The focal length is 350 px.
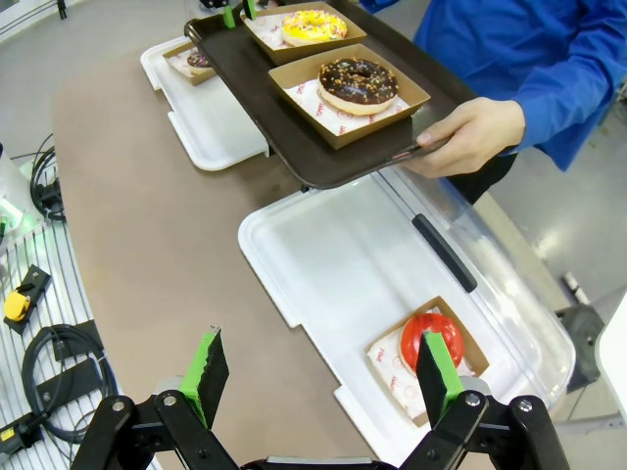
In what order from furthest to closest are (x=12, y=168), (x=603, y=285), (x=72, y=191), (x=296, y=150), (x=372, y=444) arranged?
1. (x=603, y=285)
2. (x=12, y=168)
3. (x=72, y=191)
4. (x=372, y=444)
5. (x=296, y=150)

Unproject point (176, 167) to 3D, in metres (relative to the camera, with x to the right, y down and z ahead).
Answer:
(-0.241, -0.131, 0.586)

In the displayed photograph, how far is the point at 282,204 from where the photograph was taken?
53.8cm

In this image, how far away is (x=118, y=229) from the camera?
0.522m

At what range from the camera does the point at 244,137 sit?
0.621 meters

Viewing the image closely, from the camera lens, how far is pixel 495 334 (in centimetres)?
49.5

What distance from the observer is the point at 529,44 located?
44.9 cm

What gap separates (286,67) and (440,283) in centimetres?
38.2

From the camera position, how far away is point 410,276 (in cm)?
52.6

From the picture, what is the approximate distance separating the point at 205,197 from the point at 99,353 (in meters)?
0.348

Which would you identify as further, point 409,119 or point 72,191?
point 72,191

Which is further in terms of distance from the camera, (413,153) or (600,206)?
(600,206)

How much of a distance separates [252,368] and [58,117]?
2.319 ft

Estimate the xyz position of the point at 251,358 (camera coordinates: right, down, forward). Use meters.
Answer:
(-0.084, 0.156, 0.455)

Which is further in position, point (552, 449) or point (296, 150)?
point (296, 150)

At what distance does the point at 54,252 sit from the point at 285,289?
556 millimetres

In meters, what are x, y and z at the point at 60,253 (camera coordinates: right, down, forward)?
(-0.556, 0.023, 0.641)

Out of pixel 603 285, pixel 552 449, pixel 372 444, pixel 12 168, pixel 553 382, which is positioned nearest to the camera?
pixel 552 449

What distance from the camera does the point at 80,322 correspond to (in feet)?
1.904

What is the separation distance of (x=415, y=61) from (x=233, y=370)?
50.3cm

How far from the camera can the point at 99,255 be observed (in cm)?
49.9

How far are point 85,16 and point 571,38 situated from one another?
3699mm

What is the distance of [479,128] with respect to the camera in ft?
1.113
